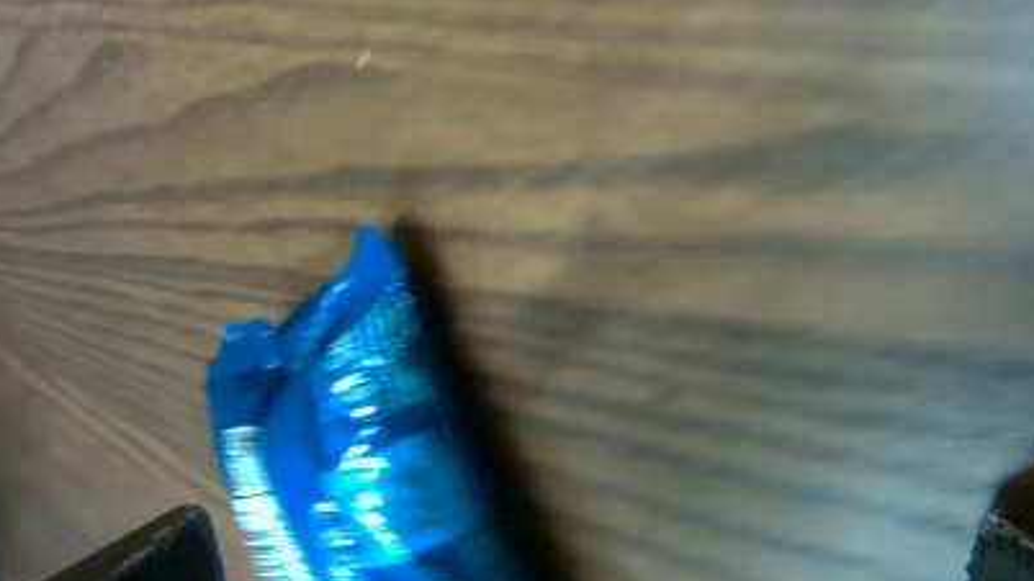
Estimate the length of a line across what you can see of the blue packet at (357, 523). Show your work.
Actual span: about 4.7 cm
Opposite edges: (256, 568), (485, 468)
Span in the image = sqrt((485 - 256)^2 + (568 - 468)^2) = 250 px
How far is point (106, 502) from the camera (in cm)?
29.7
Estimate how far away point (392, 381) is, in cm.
13.7
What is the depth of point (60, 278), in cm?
26.4
